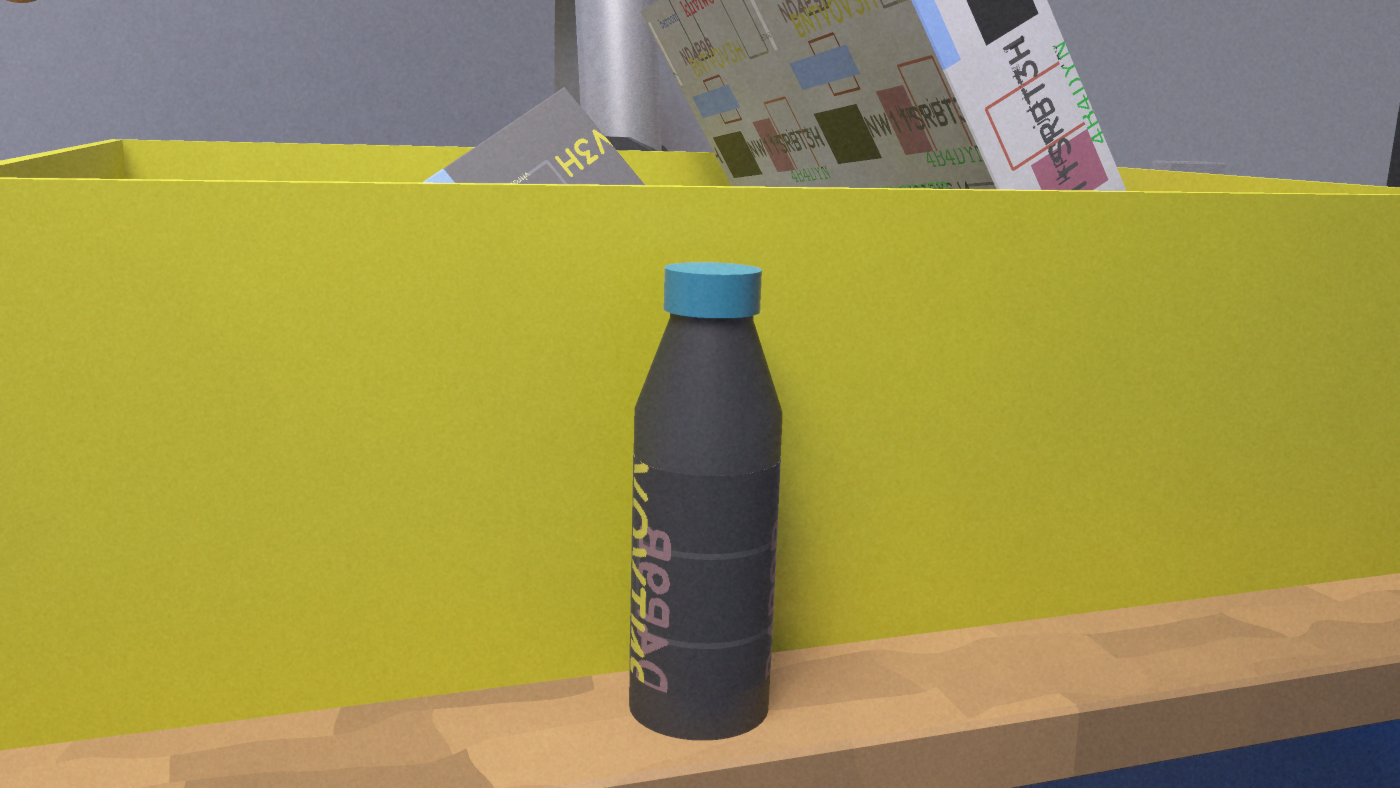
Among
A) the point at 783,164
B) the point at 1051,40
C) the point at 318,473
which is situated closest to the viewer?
the point at 318,473

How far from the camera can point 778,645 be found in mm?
436

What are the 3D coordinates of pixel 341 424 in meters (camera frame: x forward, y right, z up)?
(0.366, -0.112, -0.009)

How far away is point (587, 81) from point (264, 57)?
3.470 meters

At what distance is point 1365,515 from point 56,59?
3.558 meters

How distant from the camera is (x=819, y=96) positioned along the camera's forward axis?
0.563m

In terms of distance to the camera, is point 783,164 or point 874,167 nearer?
point 874,167

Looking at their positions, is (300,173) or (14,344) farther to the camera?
(300,173)

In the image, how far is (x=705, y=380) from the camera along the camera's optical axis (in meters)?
0.351

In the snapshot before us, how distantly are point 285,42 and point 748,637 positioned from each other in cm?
411.6

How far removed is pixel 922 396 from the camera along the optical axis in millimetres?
432

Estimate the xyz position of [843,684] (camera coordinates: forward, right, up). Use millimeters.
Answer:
(413, 50, -102)

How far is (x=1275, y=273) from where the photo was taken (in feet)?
1.552

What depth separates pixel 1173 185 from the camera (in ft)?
2.298

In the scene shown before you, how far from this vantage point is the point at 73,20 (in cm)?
327.7

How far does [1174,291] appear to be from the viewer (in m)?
0.459

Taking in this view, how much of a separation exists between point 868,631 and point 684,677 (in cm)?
10.5

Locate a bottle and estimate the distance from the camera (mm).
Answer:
(705, 512), 355 mm
